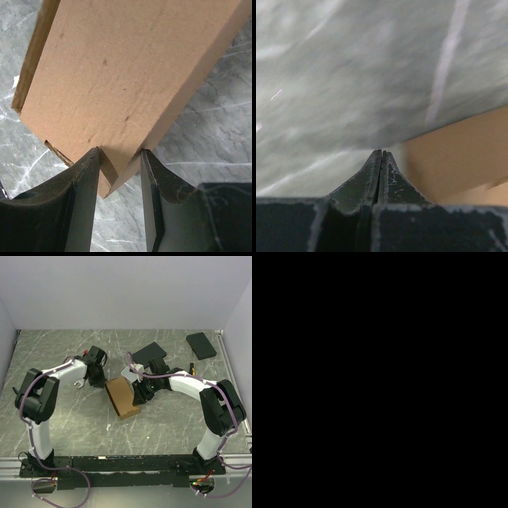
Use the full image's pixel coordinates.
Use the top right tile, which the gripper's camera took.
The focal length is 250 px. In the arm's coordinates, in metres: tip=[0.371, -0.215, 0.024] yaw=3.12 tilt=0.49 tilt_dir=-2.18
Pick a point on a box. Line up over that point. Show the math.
Box: pixel (495, 148)
Spot straight below the gripper: (379, 146)
Gap right in the image: about 0.058 m
Gap up in the image: about 0.010 m
Image right, in the arm's axes = (cos(yaw), sin(yaw)) = (cos(3.12), sin(3.12)) = (-1.000, 0.022)
Image up, in the arm's axes = (-sin(yaw), cos(yaw)) = (-0.022, -1.000)
Move = gap right * image right + gap up * image up = 0.058 * (-1.000, 0.022) + 0.010 * (-0.022, -1.000) = (-0.058, -0.009) m
New position = tip + move = (0.371, -0.215) + (-0.058, -0.009) = (0.313, -0.224) m
Length of the move = sqrt((-0.058)^2 + (-0.009)^2) = 0.059 m
Lined up before moving (within 0.02 m)? 0.059 >= 0.02, so no
